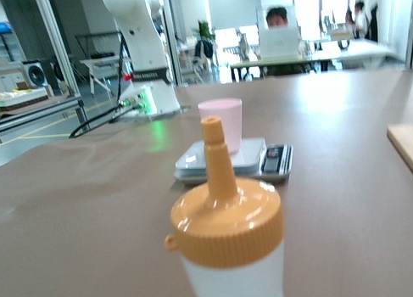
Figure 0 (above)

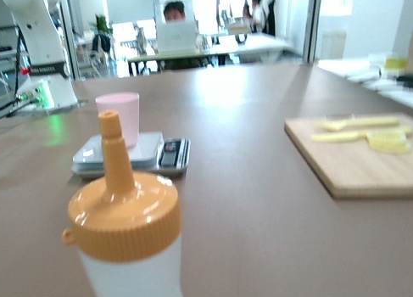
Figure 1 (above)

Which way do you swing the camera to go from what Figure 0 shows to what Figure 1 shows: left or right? right
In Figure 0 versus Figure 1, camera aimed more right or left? left
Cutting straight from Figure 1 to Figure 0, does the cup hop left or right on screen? right
